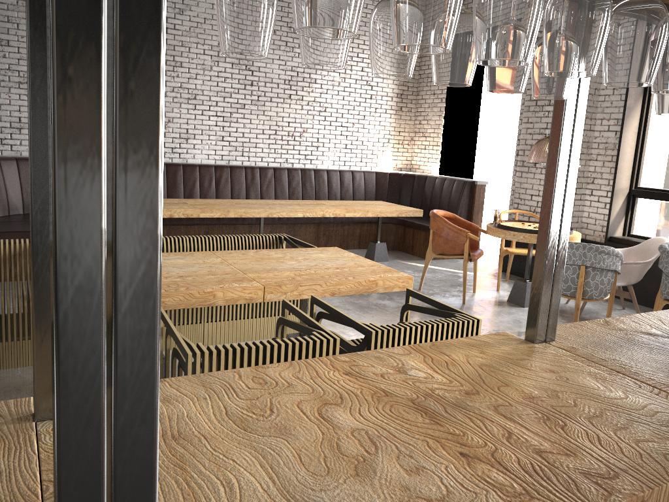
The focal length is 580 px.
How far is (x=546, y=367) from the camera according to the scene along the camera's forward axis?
4.65ft

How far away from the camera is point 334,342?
8.21ft

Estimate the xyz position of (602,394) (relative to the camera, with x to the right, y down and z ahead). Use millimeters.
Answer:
(592, 342, 1278)

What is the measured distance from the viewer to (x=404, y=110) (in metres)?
9.81

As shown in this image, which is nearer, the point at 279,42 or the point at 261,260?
the point at 261,260

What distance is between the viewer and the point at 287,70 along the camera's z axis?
8.69 metres

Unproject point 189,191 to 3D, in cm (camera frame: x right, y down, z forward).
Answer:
(-194, -64, 775)

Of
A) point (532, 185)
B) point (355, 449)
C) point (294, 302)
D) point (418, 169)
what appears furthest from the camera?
point (418, 169)

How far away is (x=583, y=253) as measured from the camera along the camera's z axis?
14.8 feet

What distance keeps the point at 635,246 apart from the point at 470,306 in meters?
1.88

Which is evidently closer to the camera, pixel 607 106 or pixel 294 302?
pixel 294 302

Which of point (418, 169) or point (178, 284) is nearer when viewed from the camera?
point (178, 284)

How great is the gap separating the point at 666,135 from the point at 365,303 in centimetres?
390

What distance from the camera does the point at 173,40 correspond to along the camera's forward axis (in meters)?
7.83

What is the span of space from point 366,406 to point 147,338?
2.42 feet

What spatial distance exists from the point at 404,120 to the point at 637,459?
9.18 m

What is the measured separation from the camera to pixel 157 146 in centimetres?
46

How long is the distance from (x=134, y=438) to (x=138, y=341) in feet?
0.28

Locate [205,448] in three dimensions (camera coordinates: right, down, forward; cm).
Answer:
(-21, 34, 95)

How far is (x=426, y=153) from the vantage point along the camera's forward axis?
9706 mm

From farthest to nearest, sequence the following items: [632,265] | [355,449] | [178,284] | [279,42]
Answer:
[279,42] → [632,265] → [178,284] → [355,449]

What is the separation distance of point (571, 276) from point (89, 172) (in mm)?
4668

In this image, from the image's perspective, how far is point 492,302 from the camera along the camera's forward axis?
20.1 feet
